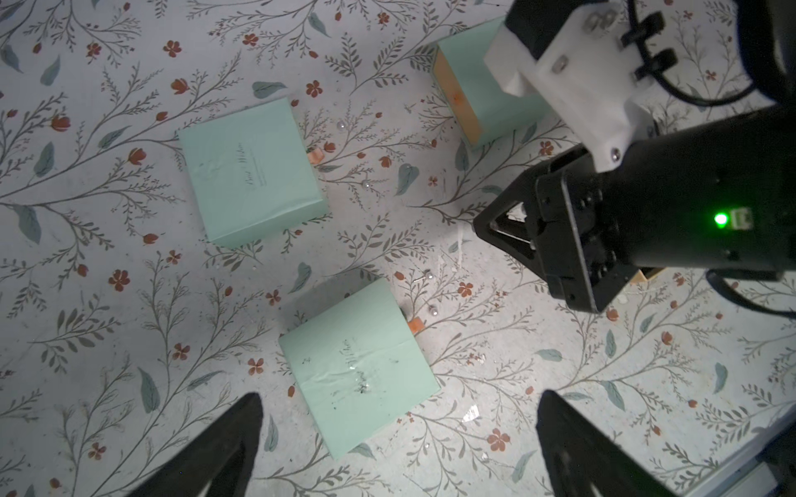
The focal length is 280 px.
- In this picture, how far from the camera is the closed box located at (357, 370) (centimetres)? Number only.
= 20.7
- What's the grasp width for the closed box located at (357, 370) (centimetres)? Number only.
= 9.0
